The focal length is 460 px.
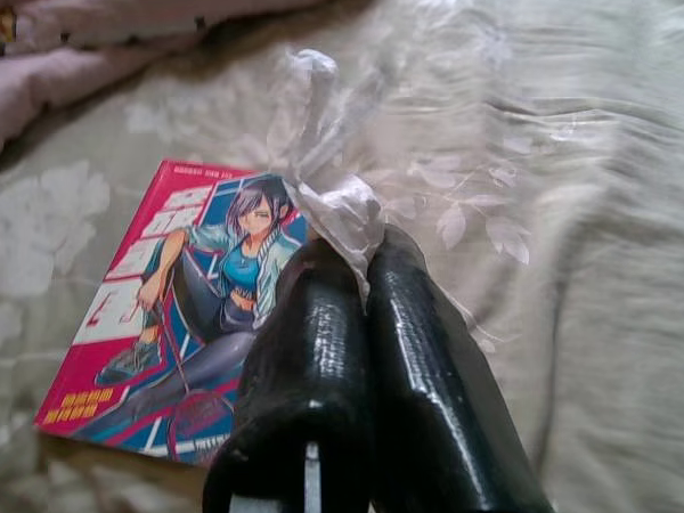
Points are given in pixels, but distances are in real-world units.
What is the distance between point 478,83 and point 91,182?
0.349 metres

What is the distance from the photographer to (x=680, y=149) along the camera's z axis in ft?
1.268

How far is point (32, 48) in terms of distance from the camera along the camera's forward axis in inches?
15.93

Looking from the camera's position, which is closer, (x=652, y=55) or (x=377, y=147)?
(x=377, y=147)

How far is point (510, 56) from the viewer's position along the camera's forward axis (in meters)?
0.446

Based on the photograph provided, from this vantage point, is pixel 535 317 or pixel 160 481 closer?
pixel 160 481

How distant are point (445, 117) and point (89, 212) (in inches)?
11.99

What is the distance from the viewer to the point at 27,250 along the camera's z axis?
0.338 metres

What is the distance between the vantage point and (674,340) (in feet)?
0.998

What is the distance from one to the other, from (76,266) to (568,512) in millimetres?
354

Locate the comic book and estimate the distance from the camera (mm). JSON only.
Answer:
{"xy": [174, 317], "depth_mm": 301}

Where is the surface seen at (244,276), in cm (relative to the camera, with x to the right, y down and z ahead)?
(-6.7, 1.4, 31.4)

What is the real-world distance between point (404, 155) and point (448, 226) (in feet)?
0.251

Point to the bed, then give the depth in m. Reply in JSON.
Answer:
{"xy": [567, 216], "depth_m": 0.350}

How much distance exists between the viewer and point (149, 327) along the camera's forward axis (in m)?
0.298

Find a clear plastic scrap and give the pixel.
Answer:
(336,198)

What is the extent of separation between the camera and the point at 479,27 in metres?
0.467

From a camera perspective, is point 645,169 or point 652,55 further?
point 652,55

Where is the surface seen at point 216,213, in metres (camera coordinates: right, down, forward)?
(-0.095, -0.032, 0.345)

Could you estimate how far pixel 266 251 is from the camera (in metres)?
0.324
